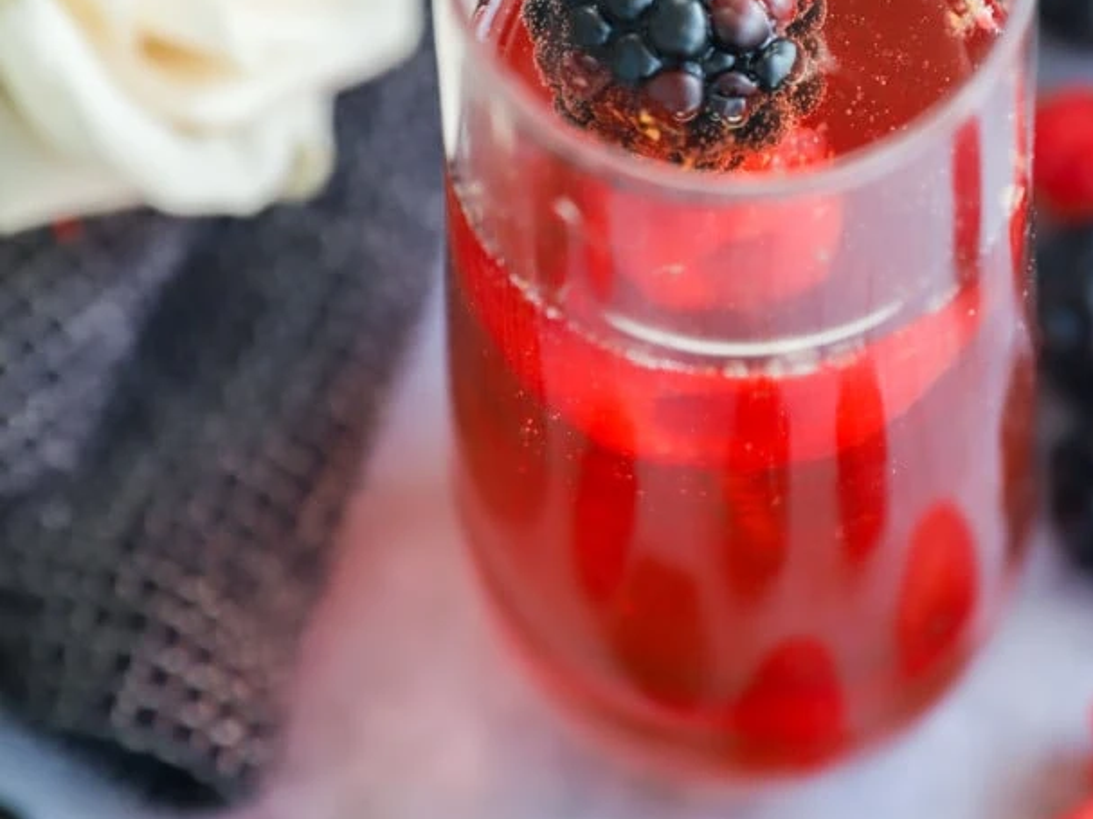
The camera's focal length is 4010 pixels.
Operator: Not the pixel distance, the real one: how far is the point at (x=870, y=263) from the blackberry at pixel (x=677, y=38), in inches?
Robot: ~1.1 inches
Operator: Tell me if the blackberry at pixel (x=677, y=38) is beyond 20 inches from the camera.
Robot: No
Operator: Could you estimate how far the glass rim at pixel (x=748, y=179) is from the camera, in inches?
Robot: ~13.8 inches
Operator: How far is the point at (x=870, y=263) from me, looking through this camera, in inches?
Robot: ~14.2 inches
Operator: I need to know which is nearer the camera, the point at (x=602, y=296) or the point at (x=1048, y=740).
Robot: The point at (x=602, y=296)
Operator: Can you tell how far the point at (x=575, y=531) is from the camera, in inches?
Robot: ~15.4 inches
